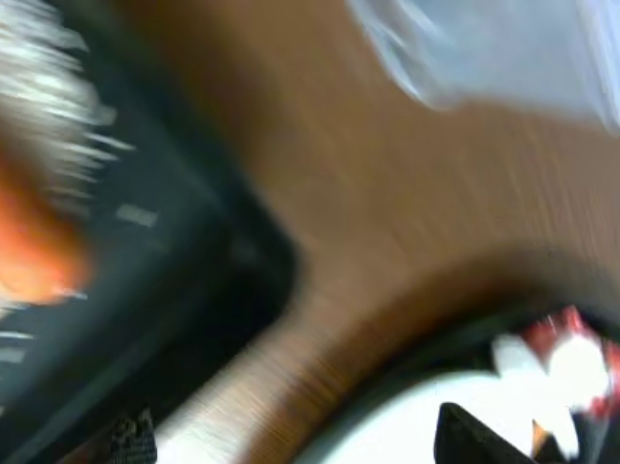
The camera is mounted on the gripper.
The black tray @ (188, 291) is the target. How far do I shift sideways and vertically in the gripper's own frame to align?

4.6 cm left, then 2.7 cm down.

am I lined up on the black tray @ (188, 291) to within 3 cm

No.

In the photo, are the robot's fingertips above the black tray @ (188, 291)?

No.

